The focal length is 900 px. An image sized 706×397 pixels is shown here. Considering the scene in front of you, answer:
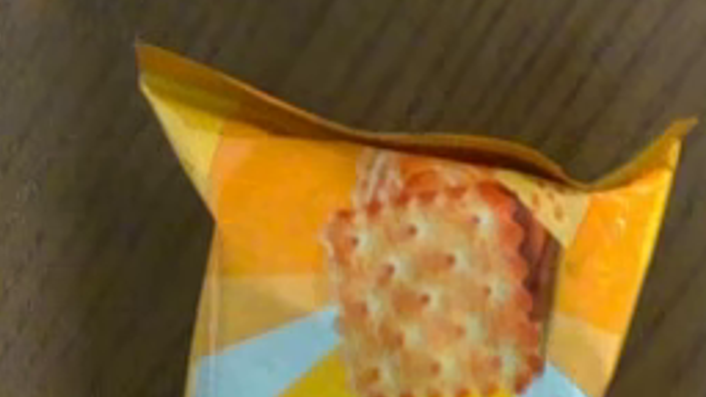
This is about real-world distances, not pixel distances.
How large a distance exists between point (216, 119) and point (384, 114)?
29 millimetres

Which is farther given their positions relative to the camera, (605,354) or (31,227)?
(31,227)

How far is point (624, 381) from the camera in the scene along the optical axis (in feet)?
0.382

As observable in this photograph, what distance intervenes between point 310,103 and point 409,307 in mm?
37

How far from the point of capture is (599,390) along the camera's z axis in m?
0.102

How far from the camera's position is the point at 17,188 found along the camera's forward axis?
0.135 metres

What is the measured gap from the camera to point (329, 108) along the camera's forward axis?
0.404 feet

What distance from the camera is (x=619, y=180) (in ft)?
0.343

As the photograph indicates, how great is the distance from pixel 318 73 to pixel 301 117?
0.021 m

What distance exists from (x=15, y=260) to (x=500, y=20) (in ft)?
0.261

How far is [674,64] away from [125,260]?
8.1 centimetres

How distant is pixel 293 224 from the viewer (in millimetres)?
99

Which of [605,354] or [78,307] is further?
[78,307]

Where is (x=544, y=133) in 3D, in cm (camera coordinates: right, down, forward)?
(2.5, -0.9, 11.7)

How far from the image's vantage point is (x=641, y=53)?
113 millimetres

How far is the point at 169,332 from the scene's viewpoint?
13.1 cm

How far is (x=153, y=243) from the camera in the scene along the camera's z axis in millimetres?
130

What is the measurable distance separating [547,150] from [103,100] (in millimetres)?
64

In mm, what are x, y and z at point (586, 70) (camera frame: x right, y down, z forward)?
(30, -17, 115)

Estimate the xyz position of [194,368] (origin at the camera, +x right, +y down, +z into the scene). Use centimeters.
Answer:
(-1.8, 2.0, 10.4)
